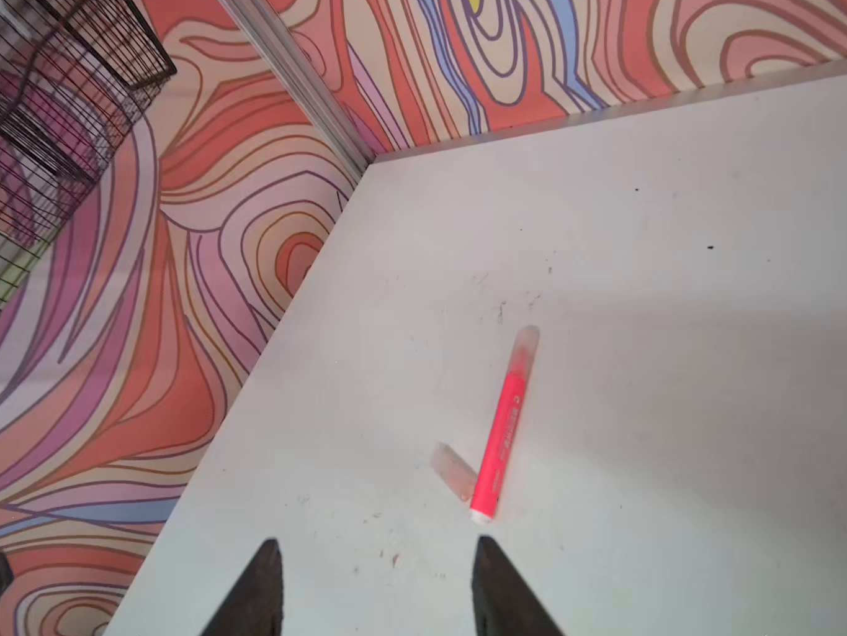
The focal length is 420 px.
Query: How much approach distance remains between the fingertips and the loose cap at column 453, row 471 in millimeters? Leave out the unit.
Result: 161
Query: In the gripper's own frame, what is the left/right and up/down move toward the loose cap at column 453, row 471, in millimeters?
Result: 63 right, 136 down
